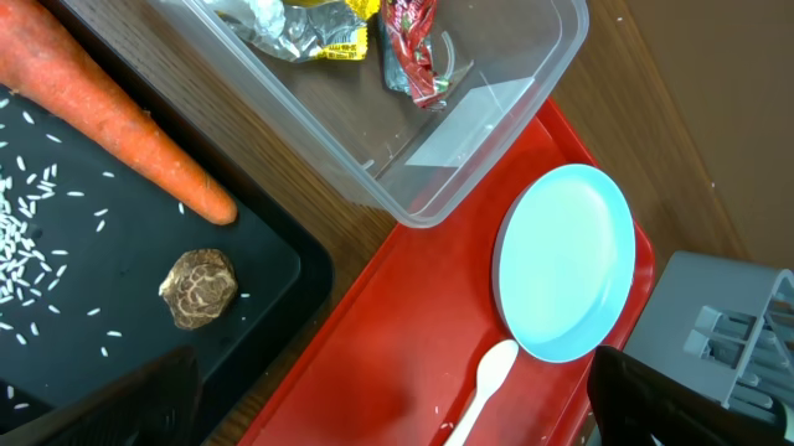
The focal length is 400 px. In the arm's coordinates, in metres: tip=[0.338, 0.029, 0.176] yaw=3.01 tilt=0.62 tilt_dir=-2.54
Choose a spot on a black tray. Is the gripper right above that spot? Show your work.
Black tray: at (56, 369)
Going straight down, the gripper lands at: (261, 261)
Gap right in the picture ≈ -0.107 m
Gap up in the picture ≈ -0.052 m
Picture right, in the arm's axes = (cos(yaw), sin(yaw)) = (cos(3.01), sin(3.01)) = (-0.991, 0.131)
Picture up, in the arm's axes = (-sin(yaw), cos(yaw)) = (-0.131, -0.991)
Move = gap right * picture right + gap up * picture up = -0.107 * (-0.991, 0.131) + (-0.052) * (-0.131, -0.991) = (0.113, 0.038) m
Goal = tip + move = (0.338, 0.029) + (0.113, 0.038) = (0.451, 0.067) m
Length of the move = sqrt(0.113^2 + 0.038^2) = 0.119 m
Lined up (within 0.02 m)? 0.119 >= 0.02, so no
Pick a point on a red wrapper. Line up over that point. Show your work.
Red wrapper: at (406, 26)
Going straight down, the gripper lands at: (261, 261)
Gap right in the picture ≈ 0.096 m
Gap up in the picture ≈ 0.162 m
Picture right, in the arm's axes = (cos(yaw), sin(yaw)) = (cos(3.01), sin(3.01)) = (-0.991, 0.131)
Picture up, in the arm's axes = (-sin(yaw), cos(yaw)) = (-0.131, -0.991)
Move = gap right * picture right + gap up * picture up = 0.096 * (-0.991, 0.131) + 0.162 * (-0.131, -0.991) = (-0.116, -0.148) m
Goal = tip + move = (0.338, 0.029) + (-0.116, -0.148) = (0.222, -0.119) m
Length of the move = sqrt((-0.116)^2 + (-0.148)^2) = 0.188 m
Lined up already (within 0.02 m)? 0.188 >= 0.02, so no
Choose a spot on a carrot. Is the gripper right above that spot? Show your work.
Carrot: at (51, 72)
Going straight down, the gripper lands at: (261, 261)
Gap right in the picture ≈ -0.095 m
Gap up in the picture ≈ 0.095 m
Picture right, in the arm's axes = (cos(yaw), sin(yaw)) = (cos(3.01), sin(3.01)) = (-0.991, 0.131)
Picture up, in the arm's axes = (-sin(yaw), cos(yaw)) = (-0.131, -0.991)
Move = gap right * picture right + gap up * picture up = -0.095 * (-0.991, 0.131) + 0.095 * (-0.131, -0.991) = (0.082, -0.107) m
Goal = tip + move = (0.338, 0.029) + (0.082, -0.107) = (0.420, -0.078) m
Length of the move = sqrt(0.082^2 + (-0.107)^2) = 0.135 m
Lined up (within 0.02 m)? 0.135 >= 0.02, so no
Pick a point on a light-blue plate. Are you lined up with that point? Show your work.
Light-blue plate: at (563, 253)
Going straight down, the gripper lands at: (261, 261)
Gap right in the picture ≈ 0.284 m
Gap up in the picture ≈ -0.009 m
Picture right, in the arm's axes = (cos(yaw), sin(yaw)) = (cos(3.01), sin(3.01)) = (-0.991, 0.131)
Picture up, in the arm's axes = (-sin(yaw), cos(yaw)) = (-0.131, -0.991)
Move = gap right * picture right + gap up * picture up = 0.284 * (-0.991, 0.131) + (-0.009) * (-0.131, -0.991) = (-0.280, 0.046) m
Goal = tip + move = (0.338, 0.029) + (-0.280, 0.046) = (0.058, 0.075) m
Length of the move = sqrt((-0.280)^2 + 0.046^2) = 0.284 m
Lined up (within 0.02 m)? 0.284 >= 0.02, so no
